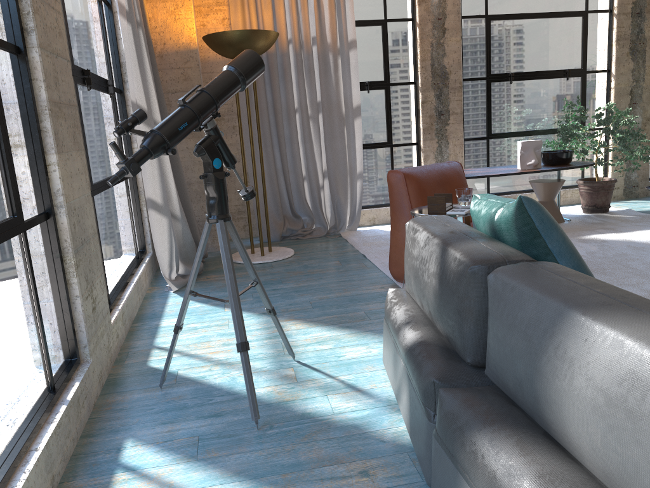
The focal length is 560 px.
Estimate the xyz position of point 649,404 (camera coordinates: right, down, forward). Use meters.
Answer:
(0.53, 0.26, 0.92)

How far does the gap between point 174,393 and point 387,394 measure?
914 millimetres

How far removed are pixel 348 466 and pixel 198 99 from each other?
140 cm

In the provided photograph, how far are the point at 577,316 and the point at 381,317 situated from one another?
2.06 meters

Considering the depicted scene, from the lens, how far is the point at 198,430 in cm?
211

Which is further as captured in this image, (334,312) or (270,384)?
(334,312)

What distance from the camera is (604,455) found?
1025 mm

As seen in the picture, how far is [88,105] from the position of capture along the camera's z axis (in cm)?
317

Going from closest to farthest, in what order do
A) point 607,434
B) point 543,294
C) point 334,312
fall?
point 607,434 < point 543,294 < point 334,312

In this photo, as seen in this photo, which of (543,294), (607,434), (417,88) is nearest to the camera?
(607,434)

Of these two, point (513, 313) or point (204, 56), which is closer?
point (513, 313)

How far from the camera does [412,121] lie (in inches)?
234

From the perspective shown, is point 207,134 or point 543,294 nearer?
point 543,294

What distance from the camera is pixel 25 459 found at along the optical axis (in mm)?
1690

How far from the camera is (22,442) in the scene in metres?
1.73

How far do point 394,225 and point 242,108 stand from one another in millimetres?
2384

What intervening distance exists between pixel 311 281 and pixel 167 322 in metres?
1.08

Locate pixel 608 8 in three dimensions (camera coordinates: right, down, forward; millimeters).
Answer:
(3068, -2546, 6093)

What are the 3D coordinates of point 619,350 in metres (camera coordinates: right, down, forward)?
(0.53, 0.19, 1.01)

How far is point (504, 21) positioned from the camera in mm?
5915

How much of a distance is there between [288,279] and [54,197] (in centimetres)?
206

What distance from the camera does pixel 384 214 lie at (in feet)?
19.7

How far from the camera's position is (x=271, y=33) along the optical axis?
4397 millimetres
